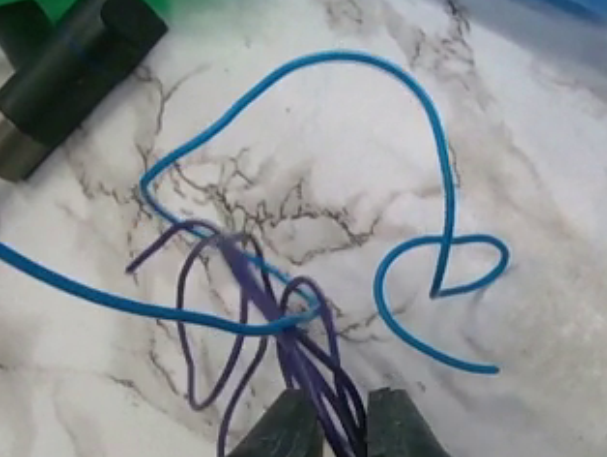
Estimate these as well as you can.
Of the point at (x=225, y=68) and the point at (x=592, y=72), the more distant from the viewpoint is the point at (x=225, y=68).
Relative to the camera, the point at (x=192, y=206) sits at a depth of 9 in.
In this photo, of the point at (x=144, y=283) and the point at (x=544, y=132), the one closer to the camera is the point at (x=544, y=132).
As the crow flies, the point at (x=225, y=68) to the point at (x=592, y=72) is 5 in.
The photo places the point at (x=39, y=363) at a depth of 10 in.
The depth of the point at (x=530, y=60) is 8 in.
